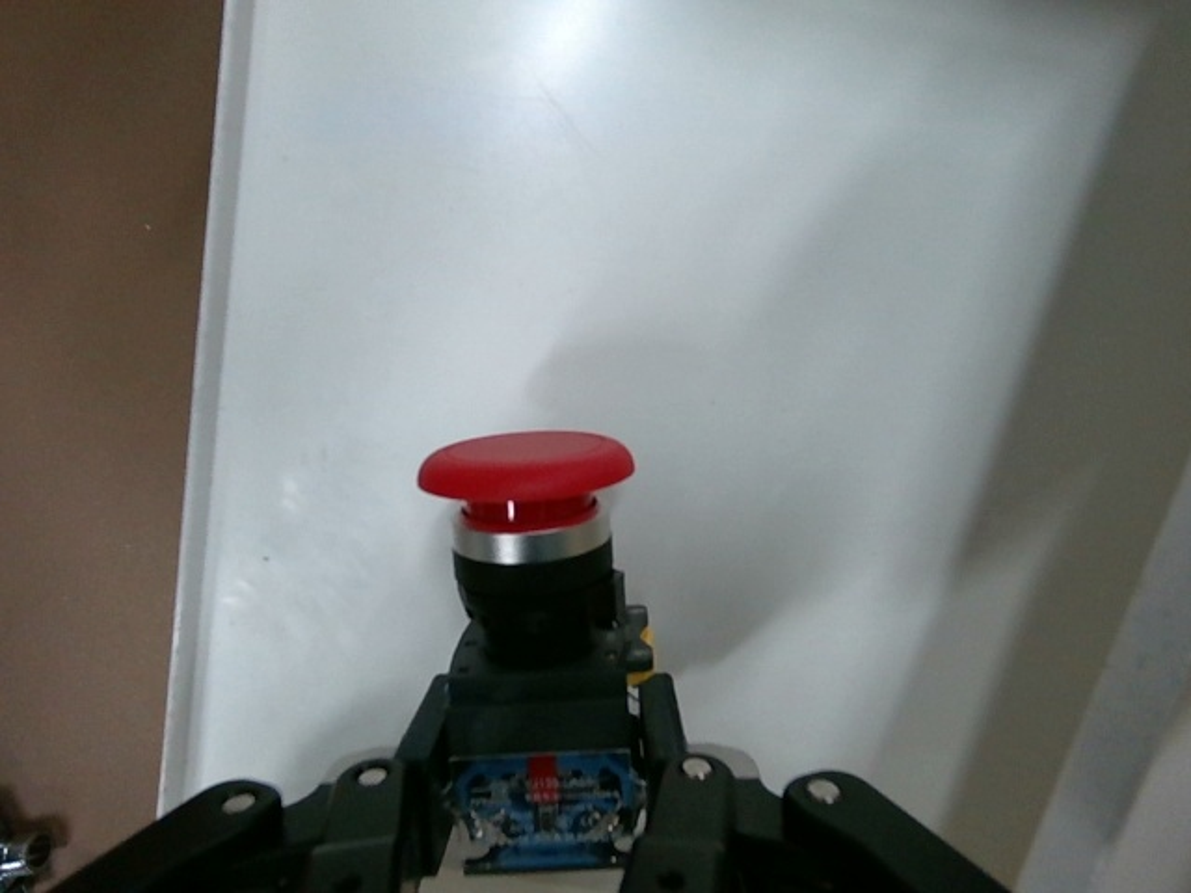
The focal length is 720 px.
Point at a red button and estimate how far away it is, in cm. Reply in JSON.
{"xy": [523, 482], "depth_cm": 12.7}
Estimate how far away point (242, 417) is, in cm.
17.7
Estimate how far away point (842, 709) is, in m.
0.196
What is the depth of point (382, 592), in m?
0.188
